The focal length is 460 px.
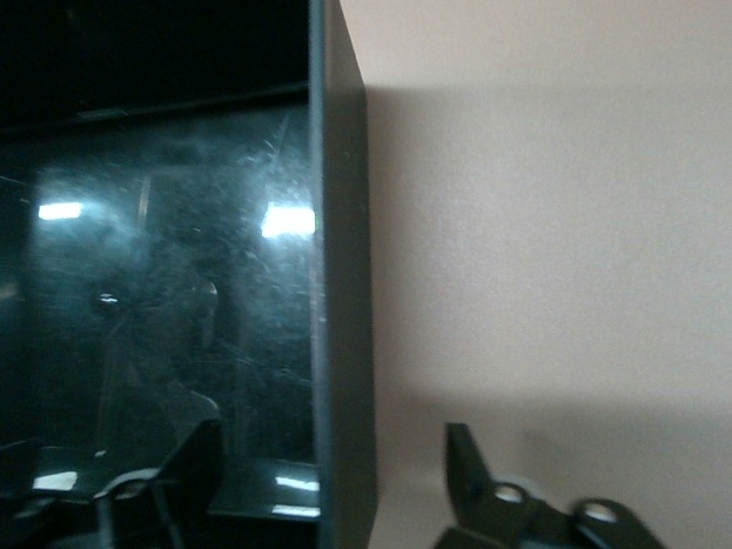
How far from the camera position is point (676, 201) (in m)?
0.195

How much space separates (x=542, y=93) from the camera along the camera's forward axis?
21.3 cm

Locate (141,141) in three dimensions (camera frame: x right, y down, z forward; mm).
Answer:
(-131, -77, 263)

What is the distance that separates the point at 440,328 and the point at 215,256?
0.125 metres

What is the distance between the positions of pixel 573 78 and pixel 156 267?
236 millimetres

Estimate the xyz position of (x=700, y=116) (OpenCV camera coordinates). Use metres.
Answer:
(0.146, -0.069, 0.196)

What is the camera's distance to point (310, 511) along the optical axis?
0.723 ft

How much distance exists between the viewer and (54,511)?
4.05 inches

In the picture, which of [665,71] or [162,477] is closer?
[162,477]

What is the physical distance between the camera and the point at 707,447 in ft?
0.603

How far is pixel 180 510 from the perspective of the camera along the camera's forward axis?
119 mm

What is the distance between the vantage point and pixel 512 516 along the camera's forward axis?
0.101m

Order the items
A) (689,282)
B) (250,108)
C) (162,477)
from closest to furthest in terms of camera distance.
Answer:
1. (162,477)
2. (689,282)
3. (250,108)

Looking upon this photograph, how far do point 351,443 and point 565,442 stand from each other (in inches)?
4.00

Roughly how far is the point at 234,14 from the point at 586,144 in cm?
16.4

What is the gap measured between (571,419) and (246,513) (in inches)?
6.40

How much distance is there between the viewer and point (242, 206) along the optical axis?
24.5 centimetres

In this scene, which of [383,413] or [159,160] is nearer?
[383,413]

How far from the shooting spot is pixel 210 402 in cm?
23.9

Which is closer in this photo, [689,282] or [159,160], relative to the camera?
[689,282]

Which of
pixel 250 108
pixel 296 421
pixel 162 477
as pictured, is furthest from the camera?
pixel 250 108

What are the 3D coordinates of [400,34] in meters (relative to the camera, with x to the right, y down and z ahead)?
(0.017, -0.123, 0.232)

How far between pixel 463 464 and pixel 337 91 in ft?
0.416
